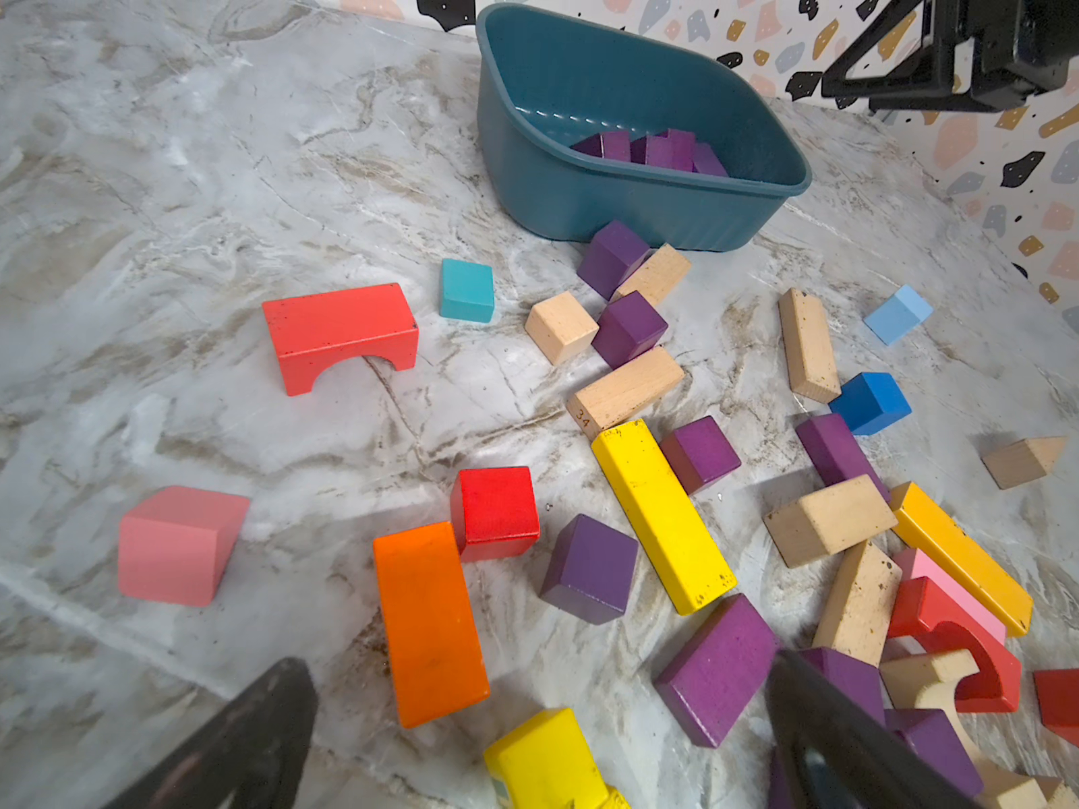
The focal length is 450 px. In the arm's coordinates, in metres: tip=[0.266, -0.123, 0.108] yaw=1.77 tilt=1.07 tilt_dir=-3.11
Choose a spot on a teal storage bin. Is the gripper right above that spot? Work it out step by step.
Teal storage bin: at (601, 203)
Spot straight below the gripper: (482, 692)
Gap right in the picture ~ 0.050 m
Gap up in the picture ~ 0.237 m
Picture right, in the arm's axes = (cos(yaw), sin(yaw)) = (cos(1.77), sin(1.77)) = (-0.198, 0.980)
Picture up, in the arm's axes = (-sin(yaw), cos(yaw)) = (-0.980, -0.198)
Move = gap right * picture right + gap up * picture up = 0.050 * (-0.198, 0.980) + 0.237 * (-0.980, -0.198) = (-0.242, 0.002) m
New position = tip + move = (0.266, -0.123) + (-0.242, 0.002) = (0.024, -0.121) m
Distance to move = sqrt((-0.242)**2 + 0.002**2) = 0.242 m
Lined up (within 0.02 m)? 0.242 >= 0.02, so no
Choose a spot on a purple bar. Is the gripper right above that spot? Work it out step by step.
Purple bar: at (717, 669)
Spot straight below the gripper: (482, 692)
Gap right in the picture ~ 0.103 m
Gap up in the picture ~ 0.011 m
Picture right, in the arm's axes = (cos(yaw), sin(yaw)) = (cos(1.77), sin(1.77)) = (-0.198, 0.980)
Picture up, in the arm's axes = (-sin(yaw), cos(yaw)) = (-0.980, -0.198)
Move = gap right * picture right + gap up * picture up = 0.103 * (-0.198, 0.980) + 0.011 * (-0.980, -0.198) = (-0.031, 0.099) m
New position = tip + move = (0.266, -0.123) + (-0.031, 0.099) = (0.235, -0.024) m
Distance to move = sqrt((-0.031)**2 + 0.099**2) = 0.104 m
Lined up (within 0.02 m)? 0.104 >= 0.02, so no
